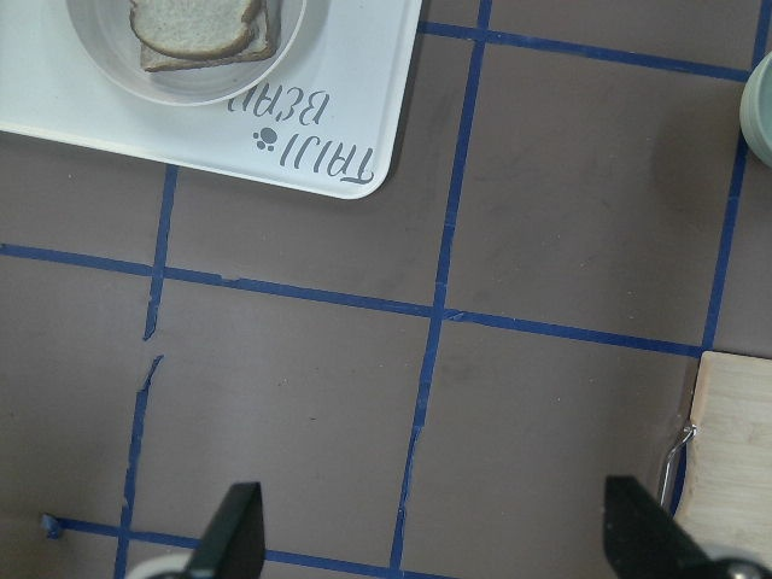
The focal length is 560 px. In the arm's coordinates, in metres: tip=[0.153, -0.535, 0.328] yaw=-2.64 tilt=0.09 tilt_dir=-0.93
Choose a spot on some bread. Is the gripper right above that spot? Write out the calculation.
Bread: at (181, 29)
Spot straight below the gripper: (408, 354)
Offset right in the image: about -0.178 m
Offset up in the image: about 0.266 m
Image right, in the arm's axes = (cos(yaw), sin(yaw)) = (cos(-2.64), sin(-2.64)) = (-0.877, -0.481)
Image up, in the arm's axes = (-sin(yaw), cos(yaw)) = (0.481, -0.877)
Move = offset right * image right + offset up * image up = -0.178 * (-0.877, -0.481) + 0.266 * (0.481, -0.877) = (0.284, -0.148) m
Goal = tip + move = (0.153, -0.535) + (0.284, -0.148) = (0.437, -0.683) m
Distance to move = sqrt(0.284^2 + (-0.148)^2) = 0.320 m
Lined up (within 0.02 m)? 0.320 >= 0.02, so no
